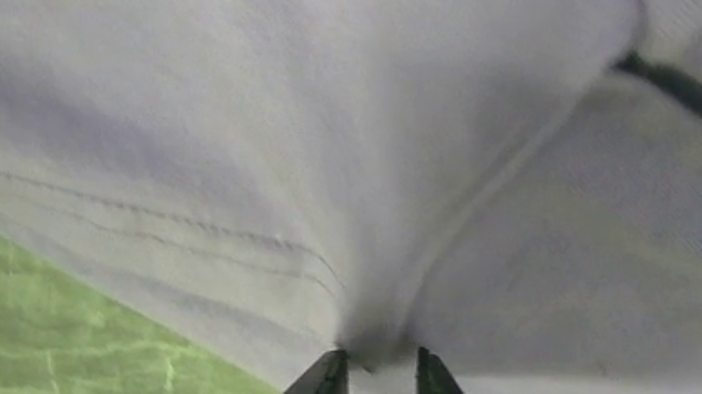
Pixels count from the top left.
How far must the jaws travel forward to reach the level of the cloth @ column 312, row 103 (cm)?

Around 1.7 centimetres forward.

Where does the cloth sit, left or right, with respect to the gripper?

Pretty sure it's left.

